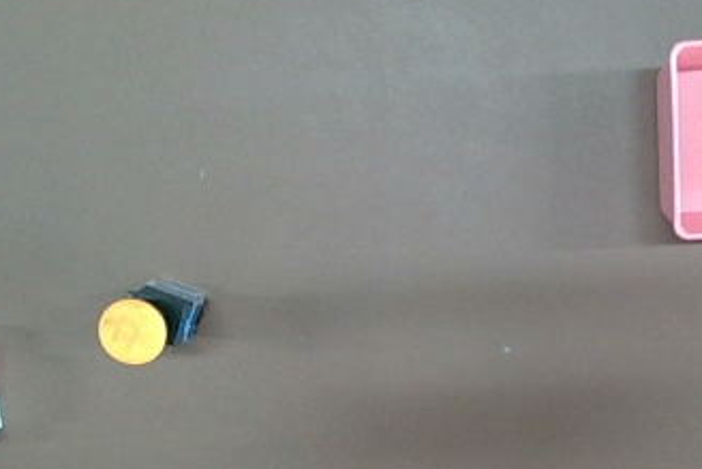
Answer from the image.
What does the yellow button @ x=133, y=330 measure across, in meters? About 0.039 m
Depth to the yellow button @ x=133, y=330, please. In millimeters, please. About 478 mm
